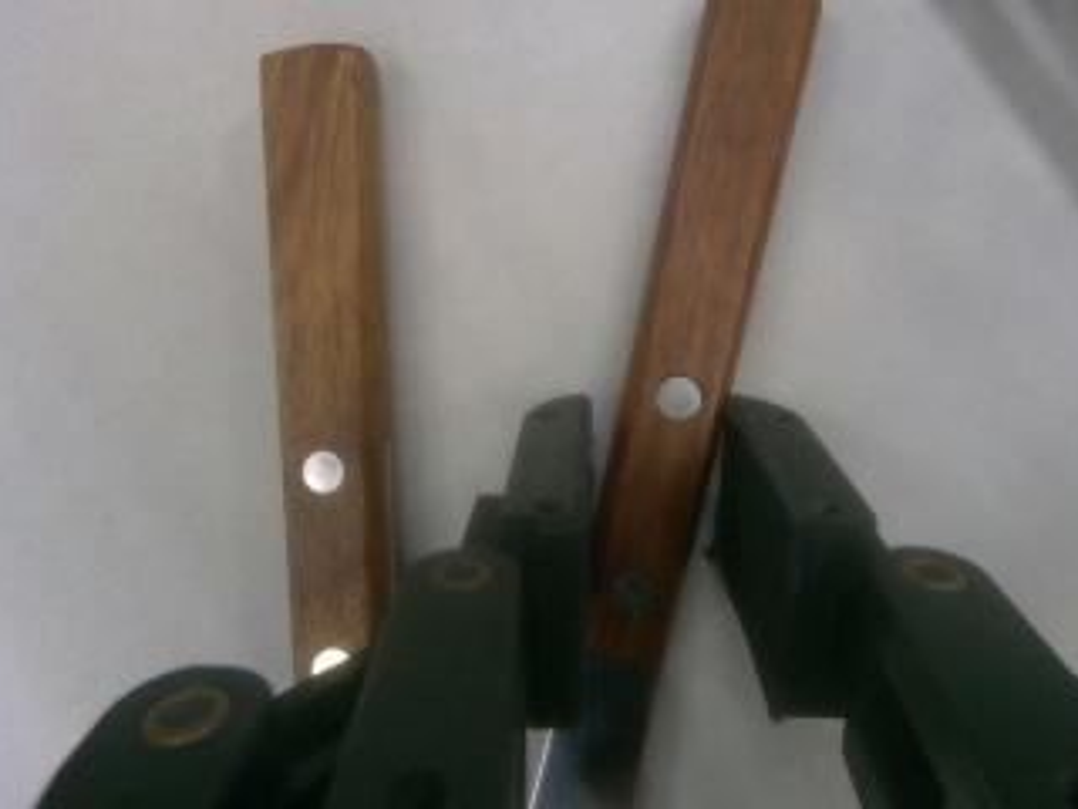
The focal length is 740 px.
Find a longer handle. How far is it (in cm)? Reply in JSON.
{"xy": [318, 75], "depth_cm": 10.3}
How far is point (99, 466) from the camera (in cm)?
11.3
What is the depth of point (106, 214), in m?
0.114
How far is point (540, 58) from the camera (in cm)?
11.3
